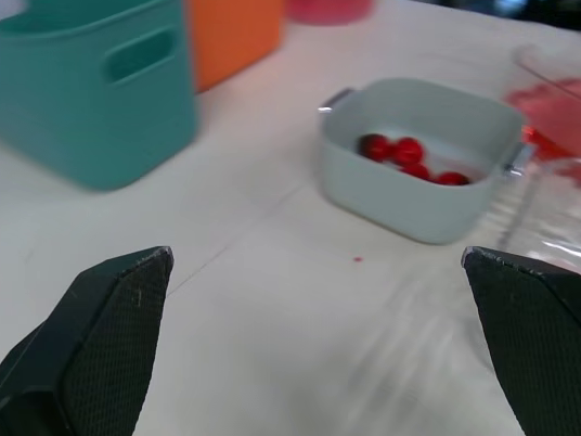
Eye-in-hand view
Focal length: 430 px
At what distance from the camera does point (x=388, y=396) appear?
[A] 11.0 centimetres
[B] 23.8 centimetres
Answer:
B
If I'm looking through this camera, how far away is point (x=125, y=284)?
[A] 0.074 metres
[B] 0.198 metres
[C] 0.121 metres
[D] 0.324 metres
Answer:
A
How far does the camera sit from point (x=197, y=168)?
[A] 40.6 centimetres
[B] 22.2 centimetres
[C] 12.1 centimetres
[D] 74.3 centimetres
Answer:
A
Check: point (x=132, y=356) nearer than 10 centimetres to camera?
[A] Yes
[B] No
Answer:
A
